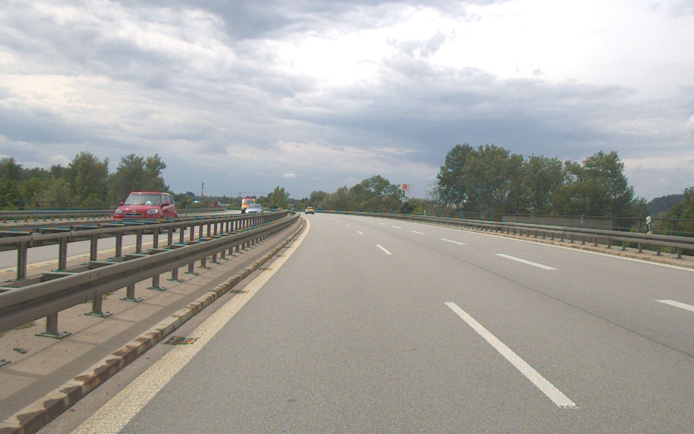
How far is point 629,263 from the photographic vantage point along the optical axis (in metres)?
18.5

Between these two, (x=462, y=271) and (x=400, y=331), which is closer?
(x=400, y=331)

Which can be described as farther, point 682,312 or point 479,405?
point 682,312

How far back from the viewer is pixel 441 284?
44.8 ft

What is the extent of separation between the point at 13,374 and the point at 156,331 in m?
2.41

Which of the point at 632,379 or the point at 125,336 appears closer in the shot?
the point at 632,379

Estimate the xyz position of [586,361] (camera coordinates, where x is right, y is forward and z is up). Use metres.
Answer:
(2.42, 6.95, -1.39)

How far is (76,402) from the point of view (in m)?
5.35

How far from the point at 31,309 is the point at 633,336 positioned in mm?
6496

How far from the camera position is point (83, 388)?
5.58 metres

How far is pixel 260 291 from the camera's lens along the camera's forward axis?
12503mm

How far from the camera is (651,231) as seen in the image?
22.1 meters

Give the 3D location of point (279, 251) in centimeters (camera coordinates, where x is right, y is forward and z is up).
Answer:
(-231, 2360, -112)

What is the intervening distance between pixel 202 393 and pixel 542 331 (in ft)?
14.5

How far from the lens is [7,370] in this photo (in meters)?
5.64

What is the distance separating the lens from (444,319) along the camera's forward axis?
31.0 ft

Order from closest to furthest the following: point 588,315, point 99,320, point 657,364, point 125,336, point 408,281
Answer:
point 657,364 < point 125,336 < point 99,320 < point 588,315 < point 408,281

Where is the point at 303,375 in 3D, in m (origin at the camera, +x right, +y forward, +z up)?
(-0.39, 6.26, -1.36)

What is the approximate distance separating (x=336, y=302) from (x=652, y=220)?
14.9 m

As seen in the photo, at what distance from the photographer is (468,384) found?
5.91m

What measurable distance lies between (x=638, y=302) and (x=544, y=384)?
235 inches

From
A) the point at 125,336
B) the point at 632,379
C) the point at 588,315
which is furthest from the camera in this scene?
the point at 588,315

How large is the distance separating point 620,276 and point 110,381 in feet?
39.9
